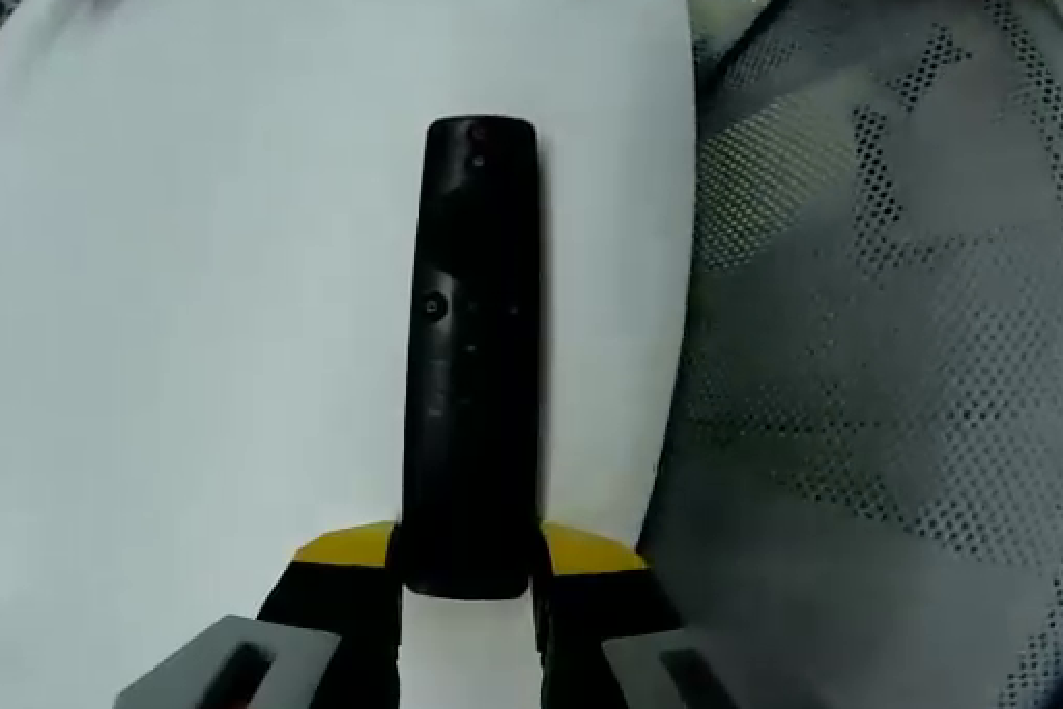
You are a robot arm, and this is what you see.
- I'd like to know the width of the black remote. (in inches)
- 1.3 inches.
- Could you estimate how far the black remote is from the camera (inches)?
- 4.0 inches.
